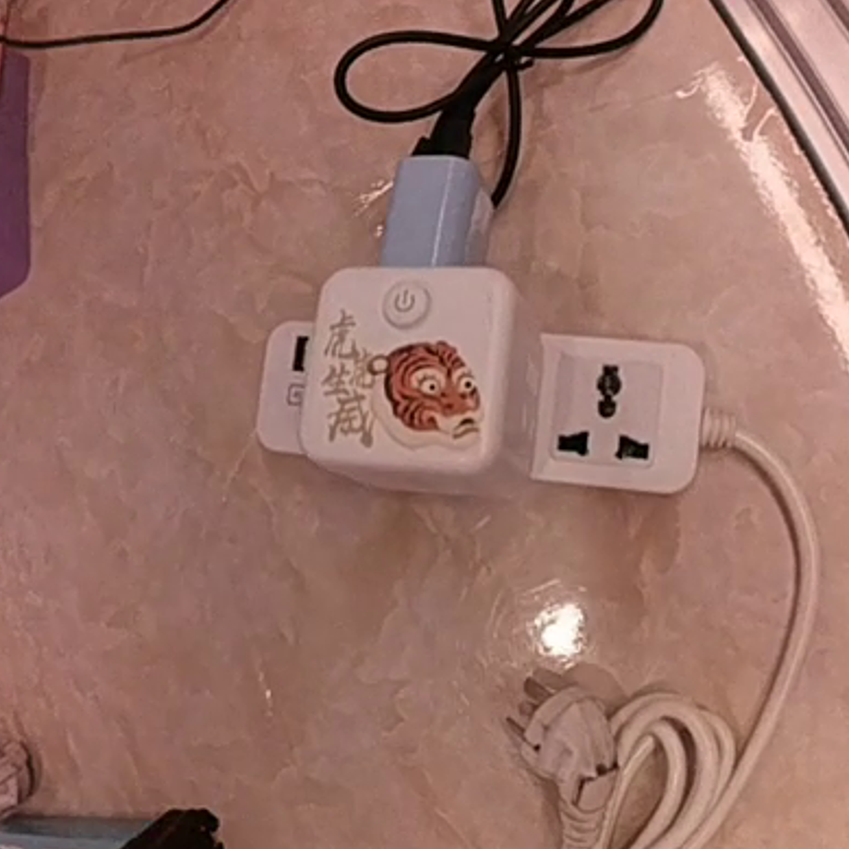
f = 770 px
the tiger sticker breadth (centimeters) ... 3
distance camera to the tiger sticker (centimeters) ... 20
